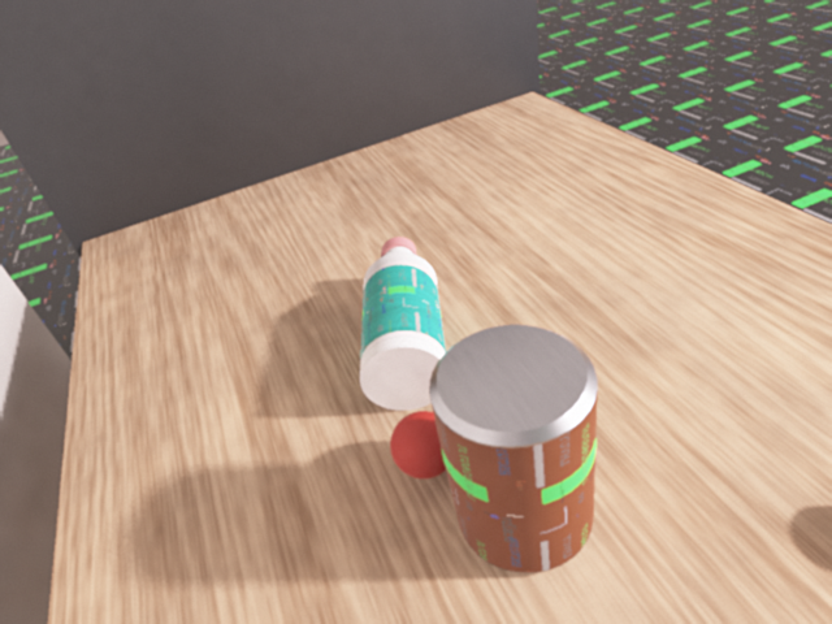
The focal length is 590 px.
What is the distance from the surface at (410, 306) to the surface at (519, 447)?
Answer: approx. 0.18 metres
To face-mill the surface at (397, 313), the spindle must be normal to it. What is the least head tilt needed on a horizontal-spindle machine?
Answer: approx. 87 deg
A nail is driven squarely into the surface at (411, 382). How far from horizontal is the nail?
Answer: approx. 0 deg
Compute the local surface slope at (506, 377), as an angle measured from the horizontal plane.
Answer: approx. 0 deg
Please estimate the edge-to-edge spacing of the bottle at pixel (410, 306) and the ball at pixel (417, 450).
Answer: approx. 0.03 metres
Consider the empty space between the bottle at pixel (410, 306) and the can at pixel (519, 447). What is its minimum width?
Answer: approx. 0.06 metres
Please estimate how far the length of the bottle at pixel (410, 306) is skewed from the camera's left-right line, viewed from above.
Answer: approx. 87 deg
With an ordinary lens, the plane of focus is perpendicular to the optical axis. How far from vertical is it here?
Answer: approx. 38 deg
